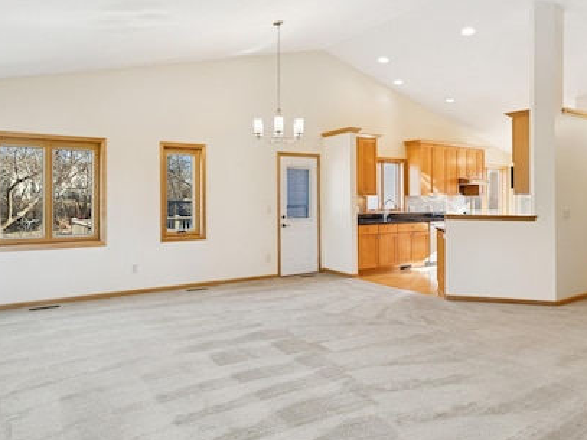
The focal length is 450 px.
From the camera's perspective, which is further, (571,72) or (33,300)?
(571,72)

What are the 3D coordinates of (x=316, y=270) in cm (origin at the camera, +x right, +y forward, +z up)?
(35, 775, -84)

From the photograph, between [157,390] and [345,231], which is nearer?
[157,390]

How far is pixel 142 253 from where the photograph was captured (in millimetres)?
5786

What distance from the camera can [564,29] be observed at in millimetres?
5917

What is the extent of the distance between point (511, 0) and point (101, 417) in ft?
19.2

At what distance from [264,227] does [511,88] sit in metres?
4.72

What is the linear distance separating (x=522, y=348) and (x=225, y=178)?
13.6 ft

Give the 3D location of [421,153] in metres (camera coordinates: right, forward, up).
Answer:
(2.37, 8.86, 1.27)

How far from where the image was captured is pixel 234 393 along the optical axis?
9.61ft

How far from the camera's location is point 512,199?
10911 mm

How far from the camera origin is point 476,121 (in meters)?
9.47

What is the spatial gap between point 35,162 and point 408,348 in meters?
4.55

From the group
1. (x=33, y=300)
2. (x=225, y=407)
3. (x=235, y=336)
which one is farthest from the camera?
(x=33, y=300)

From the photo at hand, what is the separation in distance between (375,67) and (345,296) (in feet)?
13.7

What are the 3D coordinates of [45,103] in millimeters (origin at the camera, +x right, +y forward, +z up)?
(-2914, 4932, 1373)

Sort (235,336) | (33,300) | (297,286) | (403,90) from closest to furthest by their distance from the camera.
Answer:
(235,336)
(33,300)
(297,286)
(403,90)

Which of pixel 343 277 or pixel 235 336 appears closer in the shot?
pixel 235 336

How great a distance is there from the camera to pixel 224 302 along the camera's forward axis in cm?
543

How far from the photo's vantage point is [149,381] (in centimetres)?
306

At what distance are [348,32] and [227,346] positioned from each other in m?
4.51

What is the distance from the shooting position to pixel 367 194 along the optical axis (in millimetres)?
7829

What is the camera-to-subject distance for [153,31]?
12.9ft
